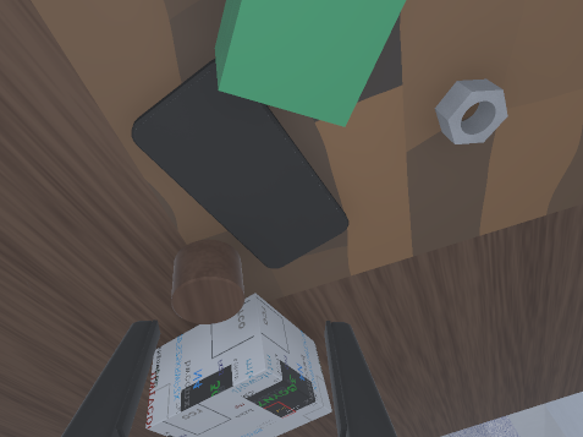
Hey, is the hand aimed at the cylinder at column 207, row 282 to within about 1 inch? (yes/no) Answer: no
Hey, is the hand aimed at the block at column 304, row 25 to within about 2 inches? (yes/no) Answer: no
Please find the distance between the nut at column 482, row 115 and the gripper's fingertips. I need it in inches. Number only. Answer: 7.7
